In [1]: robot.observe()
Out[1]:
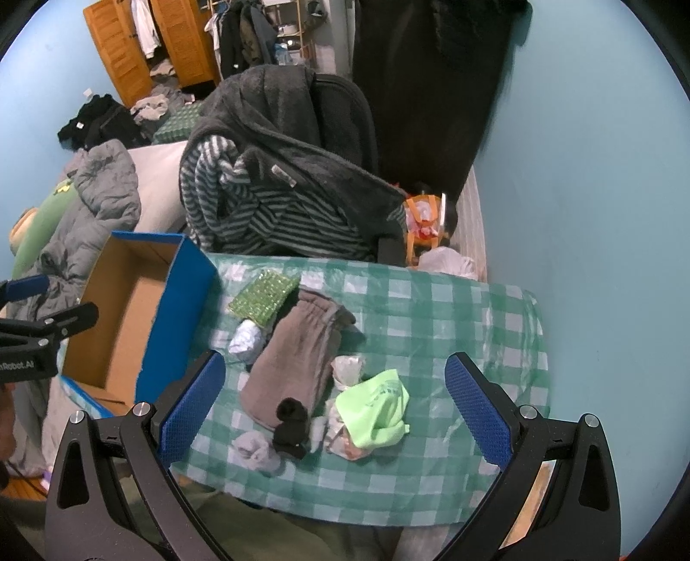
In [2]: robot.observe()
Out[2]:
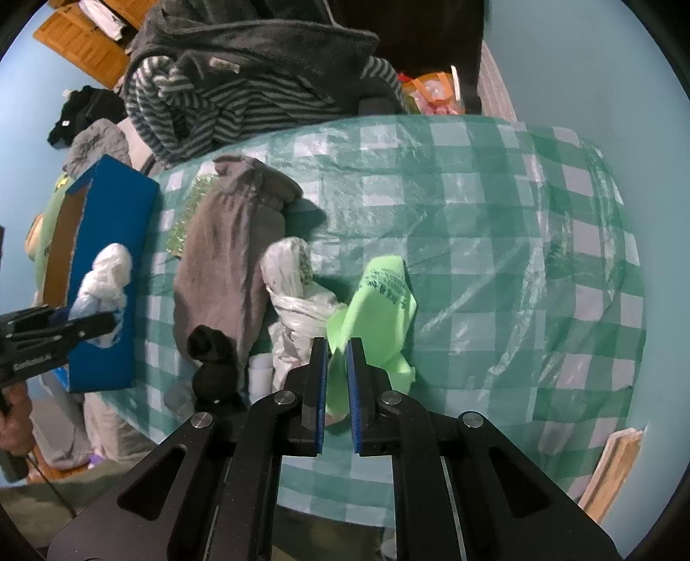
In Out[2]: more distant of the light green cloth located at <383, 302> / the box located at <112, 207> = the box
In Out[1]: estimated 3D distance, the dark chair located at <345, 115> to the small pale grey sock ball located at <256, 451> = 56.7 cm
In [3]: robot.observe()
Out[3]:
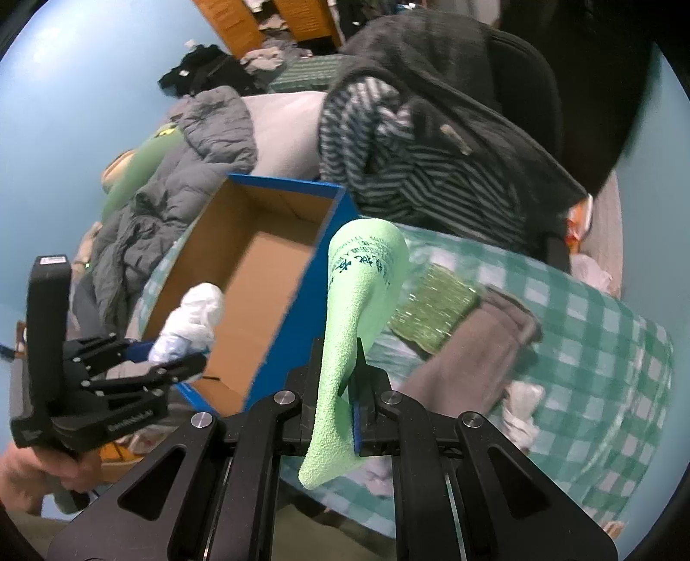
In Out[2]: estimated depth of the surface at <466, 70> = 66.7 cm
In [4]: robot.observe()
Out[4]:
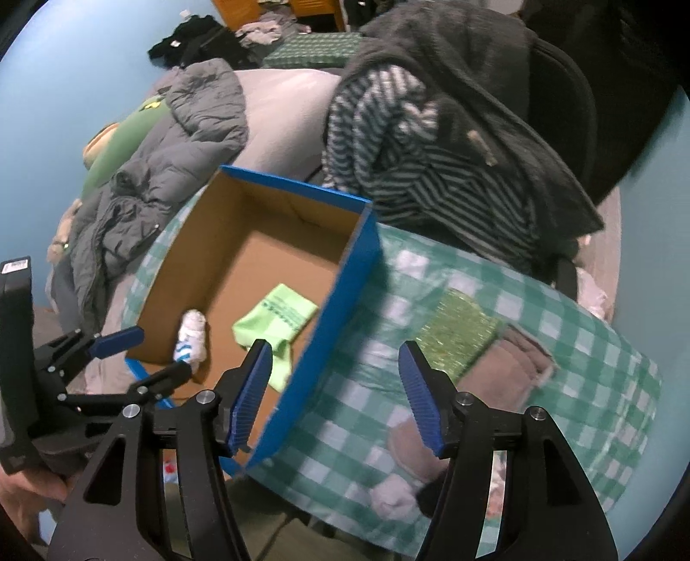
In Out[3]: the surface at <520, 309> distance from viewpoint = 22.0 cm
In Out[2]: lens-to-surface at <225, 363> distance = 19.3 cm
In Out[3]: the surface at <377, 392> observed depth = 8.5 cm
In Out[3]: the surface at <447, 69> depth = 31.3 cm
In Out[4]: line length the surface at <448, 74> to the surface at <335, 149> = 23.9 cm
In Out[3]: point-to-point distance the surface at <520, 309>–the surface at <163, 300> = 47.0 cm
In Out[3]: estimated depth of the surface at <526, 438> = 18.7 cm
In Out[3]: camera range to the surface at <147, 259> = 83.7 cm
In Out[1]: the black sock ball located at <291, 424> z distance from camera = 29.3 cm
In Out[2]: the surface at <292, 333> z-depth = 17.8 cm
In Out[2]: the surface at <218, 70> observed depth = 30.8 cm
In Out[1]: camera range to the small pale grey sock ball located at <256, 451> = 27.7 cm
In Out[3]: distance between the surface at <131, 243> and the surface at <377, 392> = 115.4 cm
